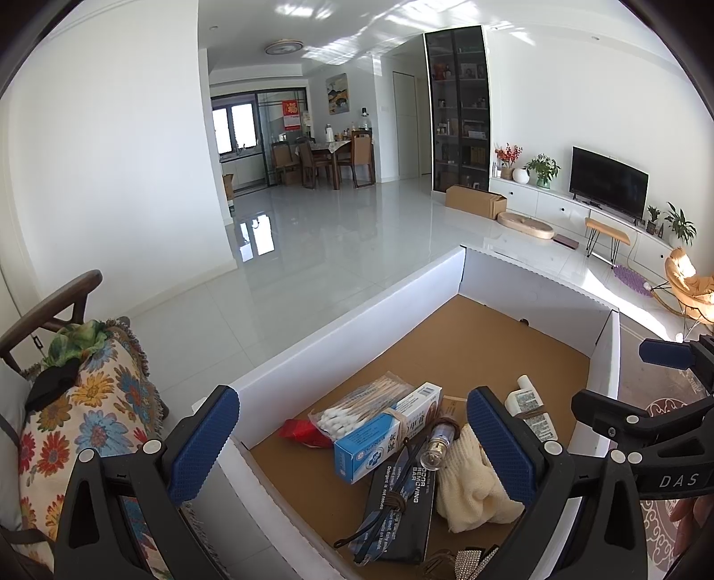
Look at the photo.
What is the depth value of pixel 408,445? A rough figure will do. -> 0.2 m
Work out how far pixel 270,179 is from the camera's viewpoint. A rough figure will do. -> 4.8 m
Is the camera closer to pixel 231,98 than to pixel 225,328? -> nope
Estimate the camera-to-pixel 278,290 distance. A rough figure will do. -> 1.6 m
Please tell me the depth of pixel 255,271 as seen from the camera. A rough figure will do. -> 1.9 m
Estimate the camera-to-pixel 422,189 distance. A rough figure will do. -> 3.7 m
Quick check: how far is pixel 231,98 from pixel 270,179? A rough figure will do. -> 1.9 m
